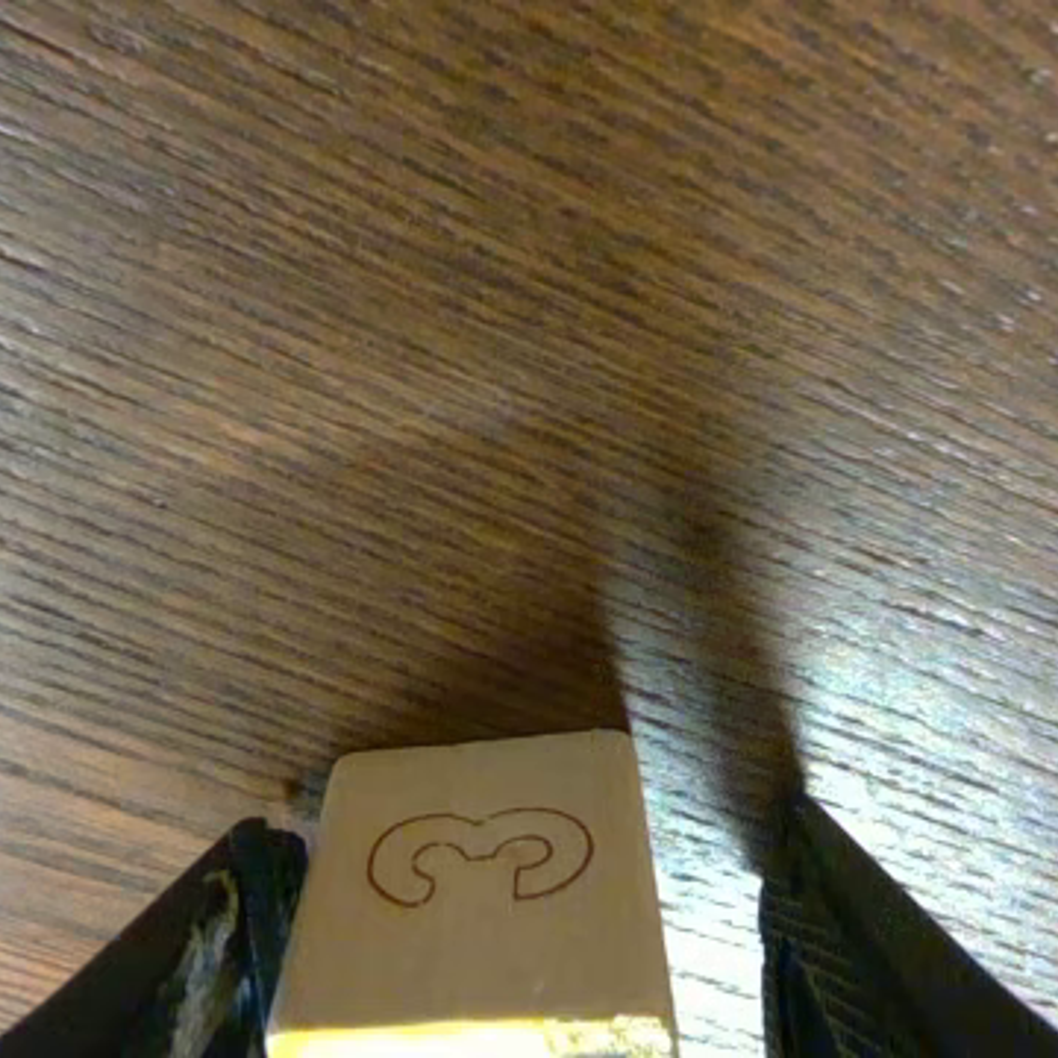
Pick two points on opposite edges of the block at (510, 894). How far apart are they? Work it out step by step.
True size ≈ 2.8 cm
Opposite edges: (304, 894), (656, 894)
Apparent size = 656 - 304 = 352 px
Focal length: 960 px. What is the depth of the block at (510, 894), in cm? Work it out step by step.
Depth = focal length × true size / apparent size = 960 × 2.8 / 352 = 7.6 cm
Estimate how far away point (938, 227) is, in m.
0.07
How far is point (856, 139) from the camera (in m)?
0.07
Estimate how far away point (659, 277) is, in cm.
7.1
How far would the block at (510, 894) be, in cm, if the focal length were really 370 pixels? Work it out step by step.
Depth = focal length × true size / apparent size = 370 × 2.8 / 352 = 2.9 cm
